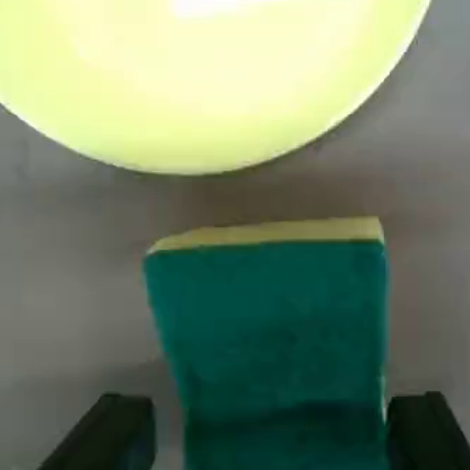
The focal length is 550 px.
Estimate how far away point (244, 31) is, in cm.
15.7
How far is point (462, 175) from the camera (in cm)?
17.3
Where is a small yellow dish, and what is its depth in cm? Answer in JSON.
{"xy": [171, 30], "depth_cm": 15.7}
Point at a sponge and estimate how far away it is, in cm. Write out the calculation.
Position in the image: (271, 311)
Endpoints: (181, 395), (381, 379)
Size in pixels = √((381 - 181)² + (395 - 379)²) = 201 px
Physical size ≈ 5.9 cm
Depth = focal length × physical size / size in pixels = 550 × 5.9 / 201 = 16.1 cm
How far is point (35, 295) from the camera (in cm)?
18.1
